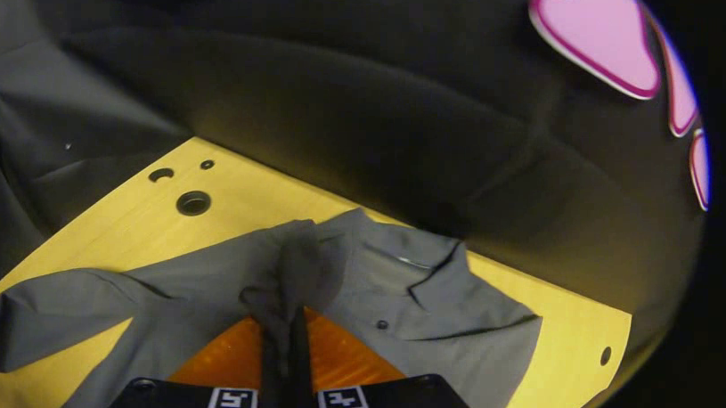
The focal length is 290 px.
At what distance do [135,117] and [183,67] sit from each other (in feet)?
0.768

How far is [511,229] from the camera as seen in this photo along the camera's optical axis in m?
0.325

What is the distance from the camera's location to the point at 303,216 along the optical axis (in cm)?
39.1

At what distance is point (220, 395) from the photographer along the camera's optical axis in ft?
0.195

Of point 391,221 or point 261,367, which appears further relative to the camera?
point 391,221

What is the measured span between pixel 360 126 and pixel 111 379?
38.5 centimetres

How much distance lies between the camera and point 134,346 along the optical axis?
0.607 ft

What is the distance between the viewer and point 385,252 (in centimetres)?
36.7

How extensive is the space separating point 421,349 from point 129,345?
0.314 metres

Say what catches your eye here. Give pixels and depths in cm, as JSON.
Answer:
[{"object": "garment", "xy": [423, 289], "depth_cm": 34.5}]

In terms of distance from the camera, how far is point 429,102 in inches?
8.45

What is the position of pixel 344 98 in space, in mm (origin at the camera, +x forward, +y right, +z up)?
(239, -13, 105)

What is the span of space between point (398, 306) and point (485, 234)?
15.2 cm

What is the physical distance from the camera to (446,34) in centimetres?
15.6

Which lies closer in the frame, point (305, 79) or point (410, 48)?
point (410, 48)

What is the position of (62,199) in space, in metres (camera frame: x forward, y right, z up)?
(0.409, -0.718, 0.000)

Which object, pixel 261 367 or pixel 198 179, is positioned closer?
pixel 261 367

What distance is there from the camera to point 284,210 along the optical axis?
390 millimetres
